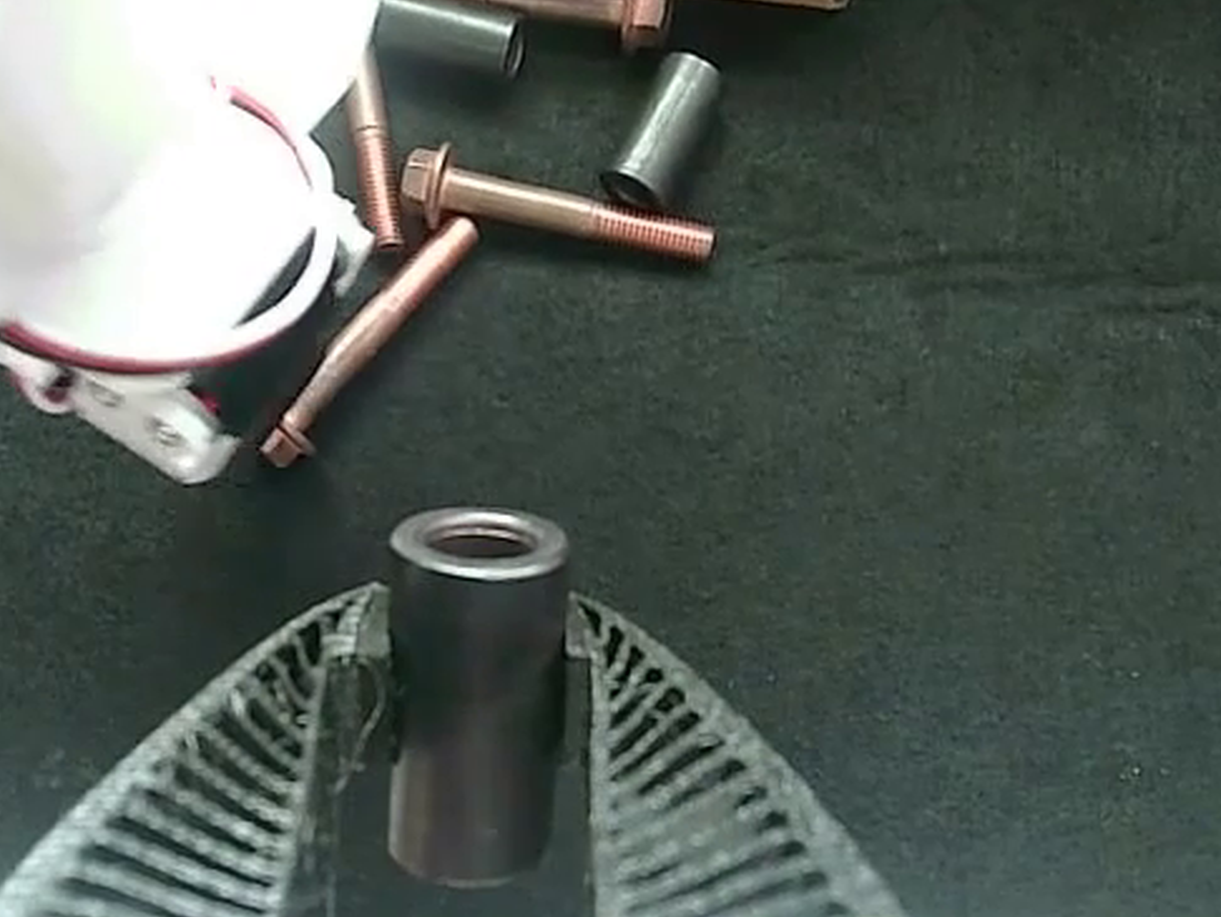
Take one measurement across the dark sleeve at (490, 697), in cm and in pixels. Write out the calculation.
Real span ≈ 1.8 cm
Edges: (398, 697), (566, 697)
Span in the image = 566 − 398 = 168 px
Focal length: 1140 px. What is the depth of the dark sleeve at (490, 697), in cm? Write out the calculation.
Depth = focal length × real span / span in the image = 1140 × 1.8 / 168 = 12.2 cm
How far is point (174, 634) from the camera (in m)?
0.274
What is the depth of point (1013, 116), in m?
0.272
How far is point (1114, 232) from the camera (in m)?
0.263
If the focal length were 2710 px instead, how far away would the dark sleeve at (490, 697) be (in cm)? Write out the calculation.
Depth = focal length × real span / span in the image = 2710 × 1.8 / 168 = 29.0 cm
